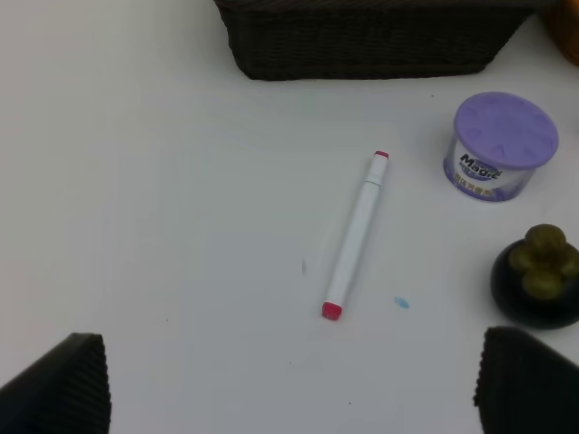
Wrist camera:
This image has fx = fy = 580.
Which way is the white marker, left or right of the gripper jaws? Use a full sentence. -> Horizontally, the white marker is offset from the gripper to the right.
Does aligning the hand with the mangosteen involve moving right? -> yes
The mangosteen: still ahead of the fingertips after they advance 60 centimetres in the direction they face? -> no
